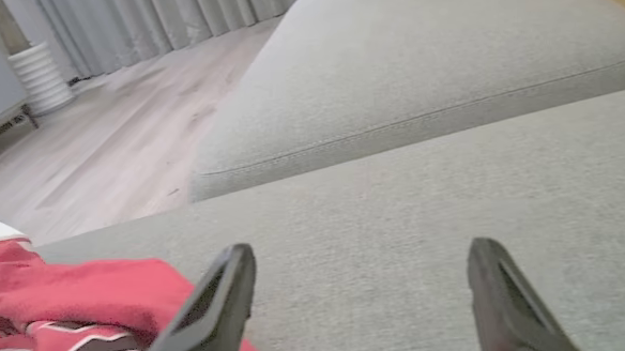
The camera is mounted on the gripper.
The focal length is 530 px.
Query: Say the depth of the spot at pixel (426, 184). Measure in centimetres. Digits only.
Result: 31.1
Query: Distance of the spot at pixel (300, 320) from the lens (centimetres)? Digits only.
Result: 23.4
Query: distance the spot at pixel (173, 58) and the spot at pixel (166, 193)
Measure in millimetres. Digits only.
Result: 2150
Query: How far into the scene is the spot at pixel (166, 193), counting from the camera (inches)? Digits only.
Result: 59.7
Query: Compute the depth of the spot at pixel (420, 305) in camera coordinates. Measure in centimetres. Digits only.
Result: 21.6
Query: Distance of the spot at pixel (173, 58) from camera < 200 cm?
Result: no
